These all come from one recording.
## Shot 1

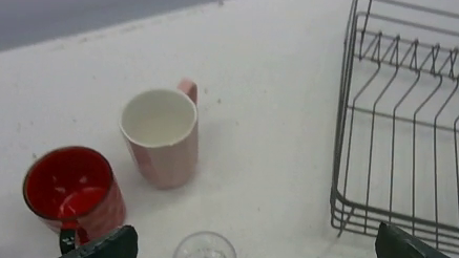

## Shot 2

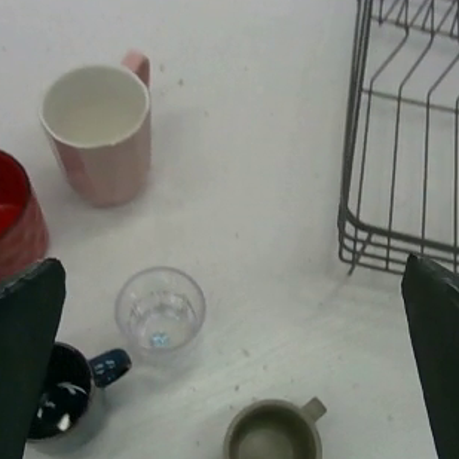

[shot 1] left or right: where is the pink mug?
left
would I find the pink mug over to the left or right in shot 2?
left
